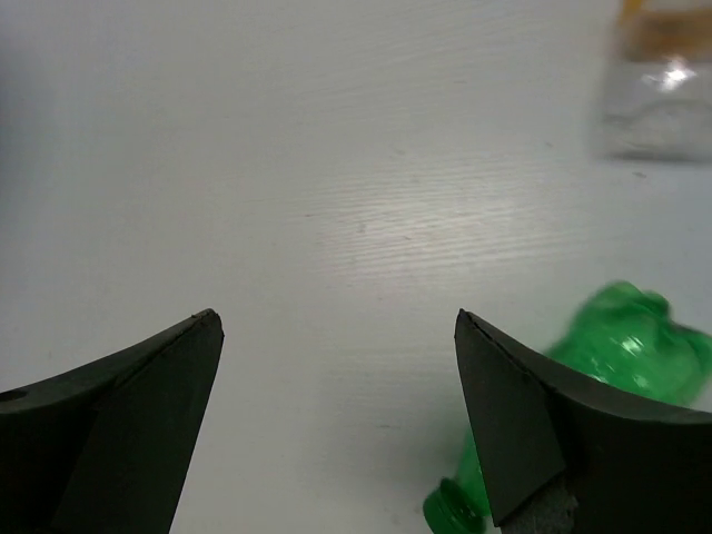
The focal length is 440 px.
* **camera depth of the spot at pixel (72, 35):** 0.395 meters
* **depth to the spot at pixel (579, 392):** 0.081 meters
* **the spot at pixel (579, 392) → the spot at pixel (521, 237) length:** 0.193 meters
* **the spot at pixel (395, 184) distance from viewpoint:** 0.287 meters
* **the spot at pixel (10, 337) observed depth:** 0.390 meters
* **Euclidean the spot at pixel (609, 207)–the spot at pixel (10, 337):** 0.489 meters
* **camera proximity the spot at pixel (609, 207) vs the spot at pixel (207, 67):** The spot at pixel (609, 207)
